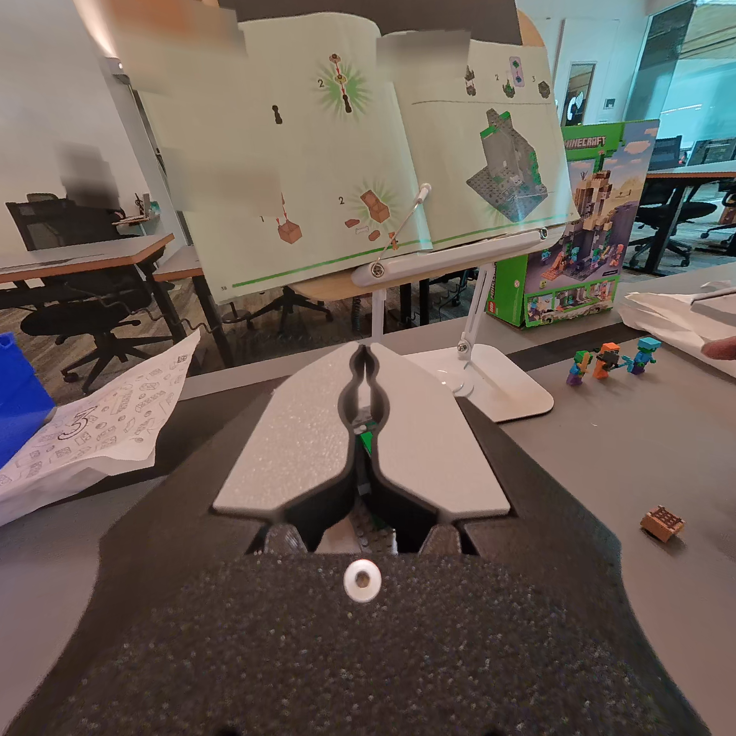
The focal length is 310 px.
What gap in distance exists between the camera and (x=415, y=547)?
22.2 cm

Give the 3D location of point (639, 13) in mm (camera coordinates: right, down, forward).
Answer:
(3609, -4709, 4103)

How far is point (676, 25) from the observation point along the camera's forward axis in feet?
12.928

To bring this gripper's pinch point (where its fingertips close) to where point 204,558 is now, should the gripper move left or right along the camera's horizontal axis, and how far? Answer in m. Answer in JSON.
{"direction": "left", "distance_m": 0.028}

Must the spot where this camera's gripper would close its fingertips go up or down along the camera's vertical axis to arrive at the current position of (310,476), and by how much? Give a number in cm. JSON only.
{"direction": "down", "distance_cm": 3.4}

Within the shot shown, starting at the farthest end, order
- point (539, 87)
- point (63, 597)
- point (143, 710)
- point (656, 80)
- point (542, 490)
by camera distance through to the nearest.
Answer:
point (656, 80), point (539, 87), point (63, 597), point (542, 490), point (143, 710)

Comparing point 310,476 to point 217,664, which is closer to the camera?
point 217,664

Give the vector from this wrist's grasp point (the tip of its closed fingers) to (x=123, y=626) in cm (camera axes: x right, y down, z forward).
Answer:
(-3.6, 4.8, -9.7)

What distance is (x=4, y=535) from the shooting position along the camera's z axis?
266mm

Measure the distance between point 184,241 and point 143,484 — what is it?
4859mm

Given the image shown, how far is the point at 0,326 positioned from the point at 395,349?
4.481 meters

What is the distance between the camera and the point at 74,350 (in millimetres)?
2376

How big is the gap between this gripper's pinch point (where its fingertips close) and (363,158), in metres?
0.181

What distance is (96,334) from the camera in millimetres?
1775

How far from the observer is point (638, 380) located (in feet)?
1.215

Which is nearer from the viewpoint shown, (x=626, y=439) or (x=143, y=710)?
(x=143, y=710)

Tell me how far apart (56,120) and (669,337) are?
16.663 feet

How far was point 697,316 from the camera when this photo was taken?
0.420 metres

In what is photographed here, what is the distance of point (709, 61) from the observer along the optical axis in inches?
154.74

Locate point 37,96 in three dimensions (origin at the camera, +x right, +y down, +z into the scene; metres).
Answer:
(-3.213, -2.639, 3.004)

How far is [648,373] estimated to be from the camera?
1.251ft

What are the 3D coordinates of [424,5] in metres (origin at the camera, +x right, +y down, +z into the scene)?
(0.048, -0.309, 0.264)

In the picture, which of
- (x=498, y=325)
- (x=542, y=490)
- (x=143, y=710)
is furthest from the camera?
(x=498, y=325)

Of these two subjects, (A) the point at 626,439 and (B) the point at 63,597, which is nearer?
(B) the point at 63,597

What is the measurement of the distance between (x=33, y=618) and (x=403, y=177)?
417mm

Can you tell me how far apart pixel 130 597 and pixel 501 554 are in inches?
2.49

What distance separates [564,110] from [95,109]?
5.843 metres
